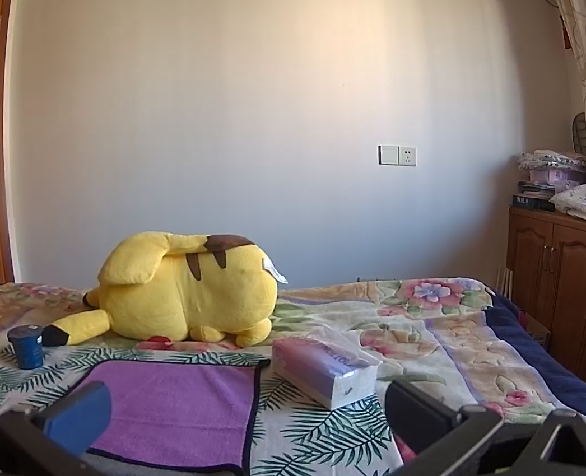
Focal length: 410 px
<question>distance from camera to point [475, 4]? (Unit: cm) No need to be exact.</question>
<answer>The depth is 164 cm.</answer>
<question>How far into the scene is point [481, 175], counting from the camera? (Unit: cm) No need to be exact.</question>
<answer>175 cm, roughly.</answer>
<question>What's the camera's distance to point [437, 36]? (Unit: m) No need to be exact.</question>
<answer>It's 1.68 m away.</answer>
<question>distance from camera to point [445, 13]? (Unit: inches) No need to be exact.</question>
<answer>Somewhere near 65 in.</answer>
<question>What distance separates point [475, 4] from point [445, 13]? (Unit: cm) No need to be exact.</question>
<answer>Close to 19 cm.</answer>
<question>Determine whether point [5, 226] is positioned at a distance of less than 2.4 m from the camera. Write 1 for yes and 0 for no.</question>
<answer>1</answer>
